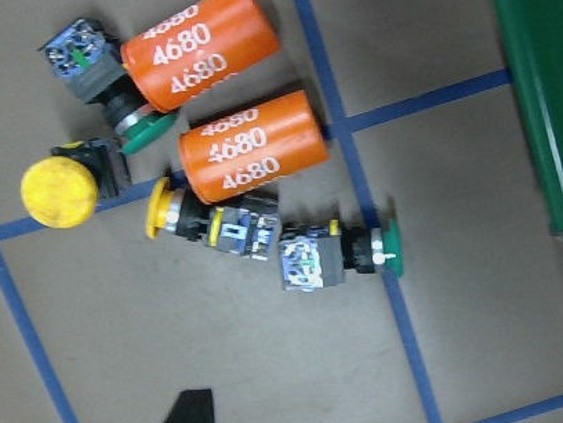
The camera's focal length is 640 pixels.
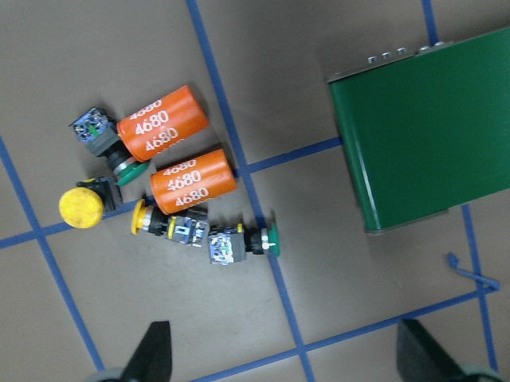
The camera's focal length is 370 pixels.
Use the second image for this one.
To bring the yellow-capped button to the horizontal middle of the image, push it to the right.
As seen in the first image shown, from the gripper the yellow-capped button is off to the left.
